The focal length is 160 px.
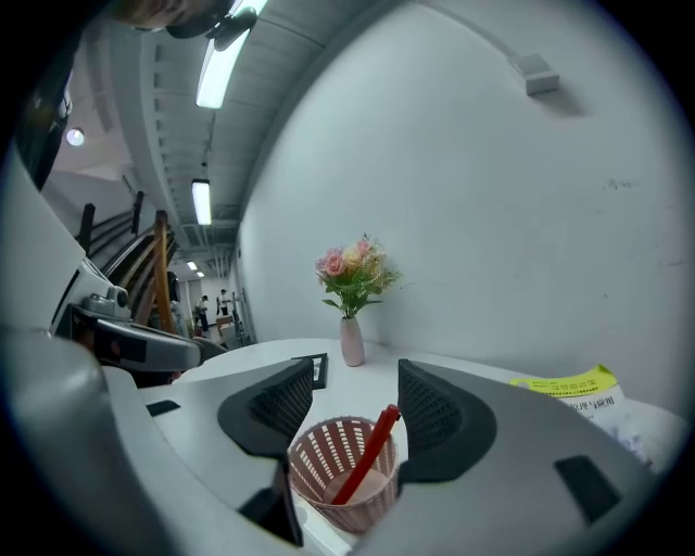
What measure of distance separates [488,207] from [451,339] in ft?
1.01

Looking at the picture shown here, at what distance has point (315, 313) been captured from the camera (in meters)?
0.83

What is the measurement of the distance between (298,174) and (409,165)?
2.270 feet

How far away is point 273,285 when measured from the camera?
132.8 cm

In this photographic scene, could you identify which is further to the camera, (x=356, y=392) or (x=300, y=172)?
(x=300, y=172)

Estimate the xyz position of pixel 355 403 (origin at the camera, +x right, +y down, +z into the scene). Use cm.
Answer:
(1.3, 24.4, 27.2)

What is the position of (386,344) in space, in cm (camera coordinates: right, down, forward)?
(12.0, 21.9, 50.3)

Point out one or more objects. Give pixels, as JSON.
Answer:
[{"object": "holder", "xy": [326, 483]}, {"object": "marker", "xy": [369, 456]}]

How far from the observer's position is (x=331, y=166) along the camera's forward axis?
0.60 meters

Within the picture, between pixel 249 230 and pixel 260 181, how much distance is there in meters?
0.76

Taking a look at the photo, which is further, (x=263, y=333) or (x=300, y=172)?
(x=263, y=333)

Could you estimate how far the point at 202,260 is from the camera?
401.0 cm

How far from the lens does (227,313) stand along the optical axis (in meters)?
4.64

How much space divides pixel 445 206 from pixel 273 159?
4.726 feet

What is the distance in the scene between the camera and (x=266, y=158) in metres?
1.27

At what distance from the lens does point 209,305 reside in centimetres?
421.3

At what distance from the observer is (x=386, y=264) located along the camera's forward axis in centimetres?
47.1
